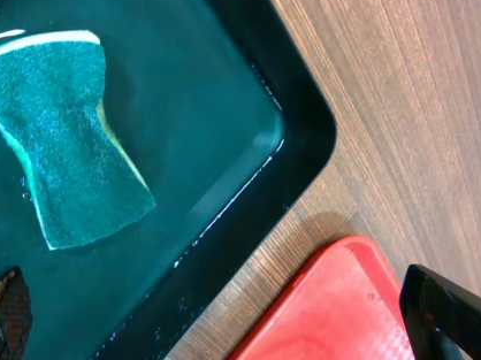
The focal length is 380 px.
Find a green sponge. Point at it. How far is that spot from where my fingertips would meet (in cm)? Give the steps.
Where the fingertips would meet: pixel (212, 286), depth ≈ 9.5 cm
Green sponge: pixel (35, 78), depth ≈ 14.7 cm
Ahead = object depth - fingertip depth = 14.7 - 9.5 = 5.2 cm
Right of the fingertips ≈ -7.0 cm
Down from the fingertips ≈ -6.4 cm
Straight-line distance = sqrt(ahead^2 + right^2 + down^2) = sqrt(5.2^2 + (-7.0)^2 + (-6.4)^2) = 10.8 cm
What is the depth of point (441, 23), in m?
0.32
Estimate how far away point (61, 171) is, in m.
0.16
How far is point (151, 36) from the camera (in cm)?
19.6
